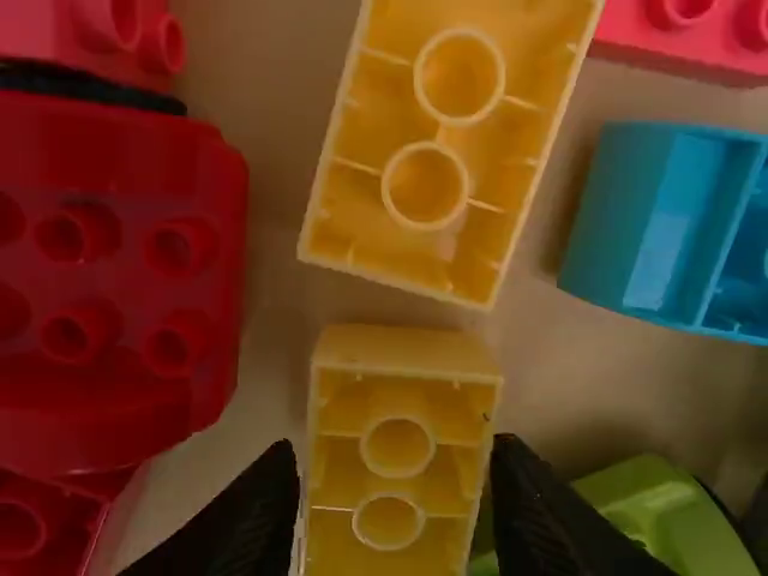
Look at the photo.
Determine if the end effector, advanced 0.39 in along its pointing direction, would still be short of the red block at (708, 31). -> yes
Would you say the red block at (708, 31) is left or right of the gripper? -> right
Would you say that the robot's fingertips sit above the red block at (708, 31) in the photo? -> no
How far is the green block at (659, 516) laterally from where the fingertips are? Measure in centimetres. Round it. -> 5 cm to the right
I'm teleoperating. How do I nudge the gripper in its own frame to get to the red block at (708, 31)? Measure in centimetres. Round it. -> 5 cm to the right; 8 cm up; 2 cm forward
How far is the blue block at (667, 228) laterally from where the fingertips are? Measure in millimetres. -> 45 mm to the right
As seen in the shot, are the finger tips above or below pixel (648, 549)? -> above
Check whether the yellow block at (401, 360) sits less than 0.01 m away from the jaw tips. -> no
